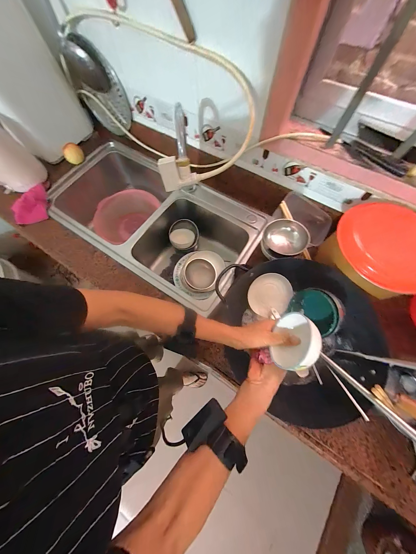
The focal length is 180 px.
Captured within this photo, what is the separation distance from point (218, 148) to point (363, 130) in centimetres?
39.0

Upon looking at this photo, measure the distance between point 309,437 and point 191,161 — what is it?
0.905 meters

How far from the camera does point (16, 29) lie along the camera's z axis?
587 mm

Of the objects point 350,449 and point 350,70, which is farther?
point 350,70

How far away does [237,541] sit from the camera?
42.27 inches

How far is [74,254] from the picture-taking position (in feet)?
2.037

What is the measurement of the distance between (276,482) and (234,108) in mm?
2007

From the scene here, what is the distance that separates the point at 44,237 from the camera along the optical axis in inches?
25.16

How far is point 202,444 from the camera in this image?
0.945 ft

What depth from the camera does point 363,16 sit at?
0.611 meters

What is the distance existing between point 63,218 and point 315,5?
0.806 metres

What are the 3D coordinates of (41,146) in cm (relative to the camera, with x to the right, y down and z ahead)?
(-64.2, -50.3, 70.5)

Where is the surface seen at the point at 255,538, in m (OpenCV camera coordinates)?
(0.275, 1.503, 1.052)

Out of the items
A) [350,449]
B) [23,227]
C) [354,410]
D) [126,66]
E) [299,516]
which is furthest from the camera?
[299,516]

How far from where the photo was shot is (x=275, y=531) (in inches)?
40.82

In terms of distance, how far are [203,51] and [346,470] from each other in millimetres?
998

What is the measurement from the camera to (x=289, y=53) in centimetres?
34.3

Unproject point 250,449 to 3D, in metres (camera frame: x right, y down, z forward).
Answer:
(0.341, 1.399, 1.480)

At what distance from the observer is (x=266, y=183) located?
61.2 centimetres

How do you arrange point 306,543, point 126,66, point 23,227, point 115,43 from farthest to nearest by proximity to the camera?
point 306,543
point 23,227
point 126,66
point 115,43

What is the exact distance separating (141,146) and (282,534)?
2.098m

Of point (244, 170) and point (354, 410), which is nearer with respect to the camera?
point (354, 410)

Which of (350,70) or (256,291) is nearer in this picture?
(256,291)
